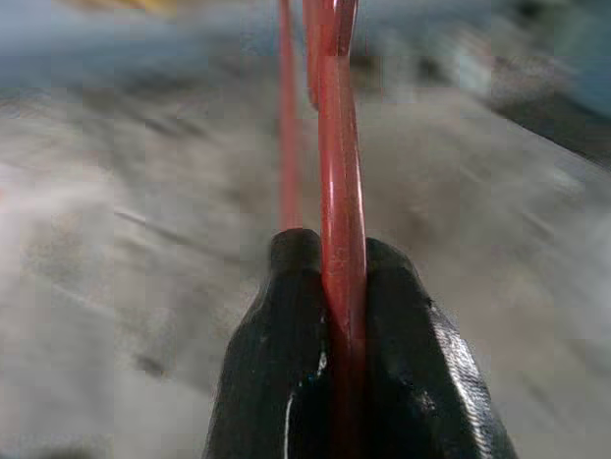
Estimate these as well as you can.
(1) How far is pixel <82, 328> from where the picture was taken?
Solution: approximately 95.2 cm
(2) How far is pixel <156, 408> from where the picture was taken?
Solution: approximately 83.4 cm
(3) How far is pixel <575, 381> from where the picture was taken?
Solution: approximately 86.6 cm
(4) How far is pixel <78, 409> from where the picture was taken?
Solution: approximately 83.3 cm
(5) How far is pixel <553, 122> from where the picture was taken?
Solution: approximately 91.3 cm
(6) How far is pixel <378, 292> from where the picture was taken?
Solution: approximately 6.6 cm
